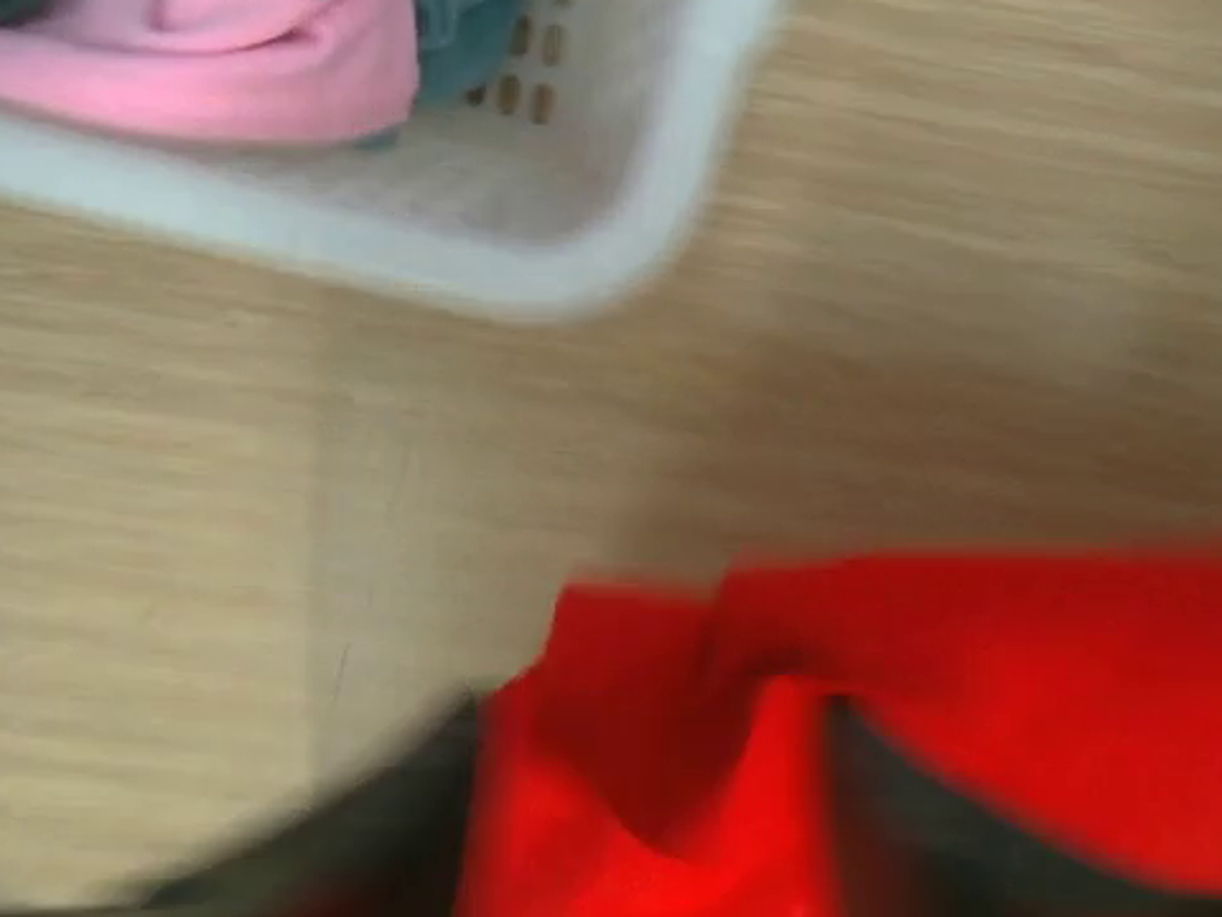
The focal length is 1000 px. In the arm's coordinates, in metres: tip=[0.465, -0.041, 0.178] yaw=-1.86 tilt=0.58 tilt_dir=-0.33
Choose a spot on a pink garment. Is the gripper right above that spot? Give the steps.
Pink garment: pixel (197, 39)
Where the gripper would land: (648, 477)
Gap right in the picture ≈ -0.087 m
Gap up in the picture ≈ 0.104 m
Picture right, in the arm's axes = (cos(yaw), sin(yaw)) = (cos(-1.86), sin(-1.86)) = (-0.285, -0.958)
Picture up, in the arm's axes = (-sin(yaw), cos(yaw)) = (0.958, -0.285)
Move = gap right · picture right + gap up · picture up = -0.087 · (-0.285, -0.958) + 0.104 · (0.958, -0.285) = (0.124, 0.054) m
Target = tip + move = (0.465, -0.041) + (0.124, 0.054) = (0.589, 0.013) m
Length of the move = √(0.124² + 0.054²) = 0.135 m
Lined up (within 0.02 m)? 0.135 ≥ 0.02, so no
